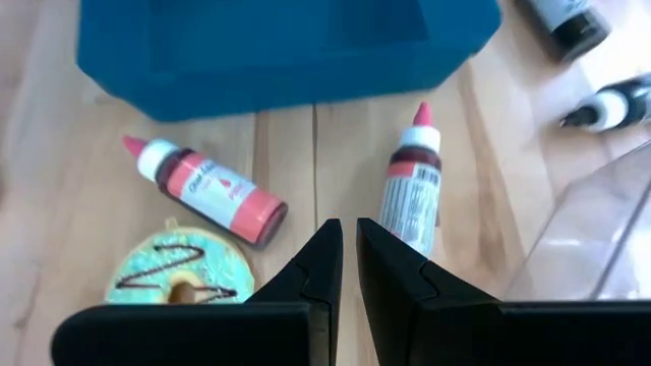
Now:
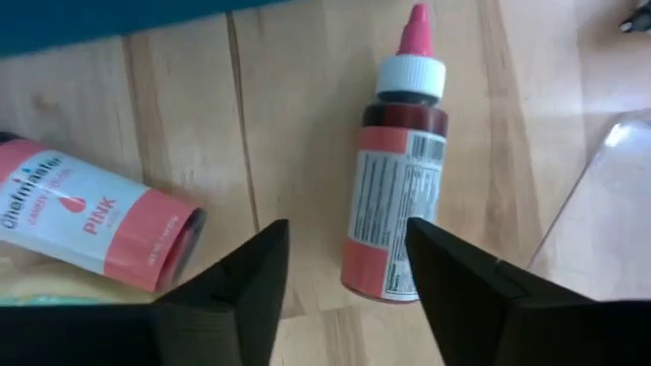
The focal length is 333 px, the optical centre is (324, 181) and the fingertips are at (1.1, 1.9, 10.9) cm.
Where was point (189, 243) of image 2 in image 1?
[277, 220]
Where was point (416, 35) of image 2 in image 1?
[423, 117]
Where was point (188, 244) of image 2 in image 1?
[276, 221]
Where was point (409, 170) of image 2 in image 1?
[415, 186]
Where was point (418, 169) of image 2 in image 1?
[420, 186]
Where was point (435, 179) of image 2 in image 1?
[433, 194]
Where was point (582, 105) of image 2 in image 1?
[546, 171]
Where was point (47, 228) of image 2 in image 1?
[209, 195]
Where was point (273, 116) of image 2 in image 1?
[334, 160]
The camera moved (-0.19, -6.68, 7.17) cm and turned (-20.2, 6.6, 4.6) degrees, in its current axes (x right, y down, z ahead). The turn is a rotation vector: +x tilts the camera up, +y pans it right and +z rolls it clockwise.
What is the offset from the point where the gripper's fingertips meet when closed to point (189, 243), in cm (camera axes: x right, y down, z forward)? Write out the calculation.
Match in image 1: (277, 220)
Lens distortion: small
With the camera's turn undone = (277, 220) rotated by (20.2, -6.6, -4.6) degrees = (234, 106)
Shift in y = 106 - 243 = -137 px
Pixels from centre = 106 - 181 = -75 px
Depth = (focal length × move down - pixels from centre × move ahead) / shift = (333 × (-6.68) - (-75) × 7.17) / (-137) = (-2224.44 - (-537.75)) / (-137) = -1686.69 / (-137) = 12.3 cm
Right of the camera = (x - centre x) × depth / focal length = (189 - 324) × 12.3 / 333 = -5.0 cm
Down from the camera = (y - centre y) × depth / focal length = (243 - 181) × 12.3 / 333 = 2.3 cm
Offset = (right, down, depth) - fingertips = (-5.0, 2.3, 12.3) - (1.1, 1.9, 10.9) = (-6.1, 0.4, 1.4) cm
Would closing now pinch that exact spot? no
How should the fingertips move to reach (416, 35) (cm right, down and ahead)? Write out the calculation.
Match in image 1: (423, 117)
Lens distortion: small
With the camera's turn undone = (423, 117) rotated by (20.2, -6.6, -4.6) degrees = (382, -23)
Shift in y = -23 - 35 = -58 px
Pixels from centre = -23 - 181 = -204 px
Depth = (focal length × move down - pixels from centre × move ahead) / shift = (333 × (-6.68) - (-204) × 7.17) / (-58) = (-2224.44 - (-1462.68)) / (-58) = -761.76 / (-58) = 13.1 cm
Right of the camera = (x - centre x) × depth / focal length = (416 - 324) × 13.1 / 333 = 3.6 cm
Down from the camera = (y - centre y) × depth / focal length = (35 - 181) × 13.1 / 333 = -5.7 cm
Offset = (right, down, depth) - fingertips = (3.6, -5.7, 13.1) - (1.1, 1.9, 10.9) = (2.5, -7.6, 2.2) cm
Would closing now pinch that exact spot? no
